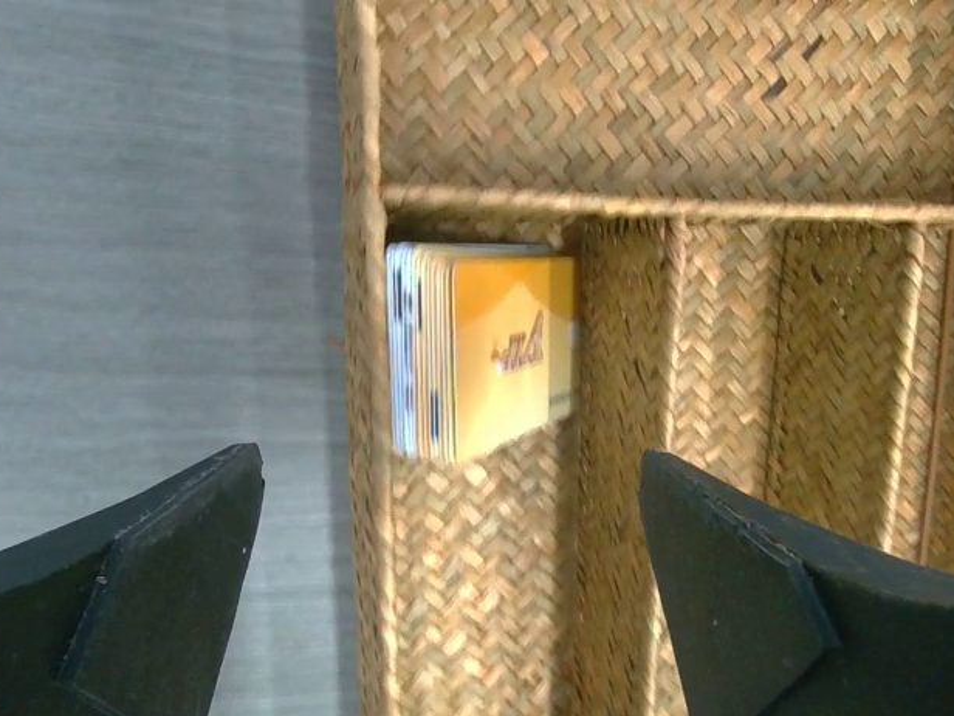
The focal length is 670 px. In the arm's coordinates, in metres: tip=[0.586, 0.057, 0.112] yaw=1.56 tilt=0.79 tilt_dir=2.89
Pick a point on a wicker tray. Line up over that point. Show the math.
Wicker tray: at (813, 171)
Where the gripper would land: (421, 431)
Error right in the image ≈ 0.163 m
Error up in the image ≈ 0.085 m
Image right, in the arm's axes = (cos(yaw), sin(yaw)) = (cos(1.56), sin(1.56)) = (0.011, 1.000)
Image up, in the arm's axes = (-sin(yaw), cos(yaw)) = (-1.000, 0.011)
Move = error right · image right + error up · image up = 0.163 · (0.011, 1.000) + 0.085 · (-1.000, 0.011) = (-0.083, 0.164) m
New position = tip + move = (0.586, 0.057) + (-0.083, 0.164) = (0.503, 0.221) m
Distance to move = √((-0.083)² + 0.164²) = 0.184 m
Lined up already (within 0.02 m)? 0.184 ≥ 0.02, so no
